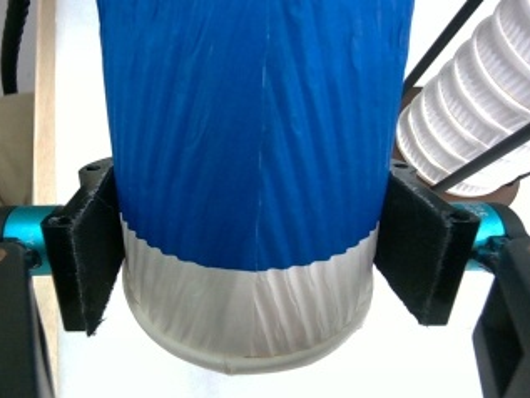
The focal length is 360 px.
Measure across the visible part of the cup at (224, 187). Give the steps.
Physical span ≈ 6.1 cm
Endpoints: (117, 187), (385, 187)
Span in pixels = 385 − 117 = 268 px
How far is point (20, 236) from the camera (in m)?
0.081
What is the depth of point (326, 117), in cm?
6.4
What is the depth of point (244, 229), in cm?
7.0
